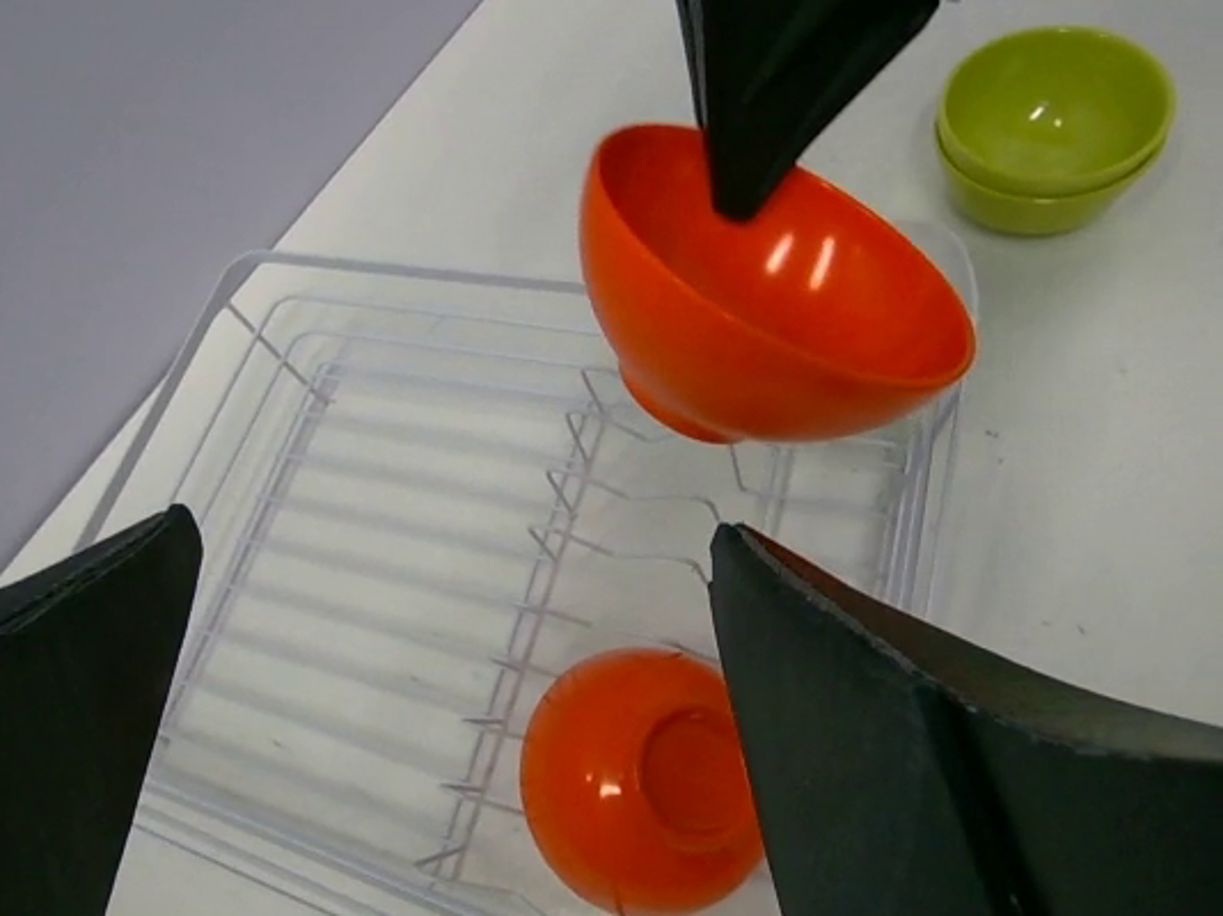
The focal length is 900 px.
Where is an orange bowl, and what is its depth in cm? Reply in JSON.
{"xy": [798, 324], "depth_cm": 27.7}
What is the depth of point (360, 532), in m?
0.56
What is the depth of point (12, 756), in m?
0.09
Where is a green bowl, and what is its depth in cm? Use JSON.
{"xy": [1027, 216], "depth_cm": 49.3}
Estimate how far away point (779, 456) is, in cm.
49.8
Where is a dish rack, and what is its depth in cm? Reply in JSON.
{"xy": [422, 472], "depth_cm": 56.4}
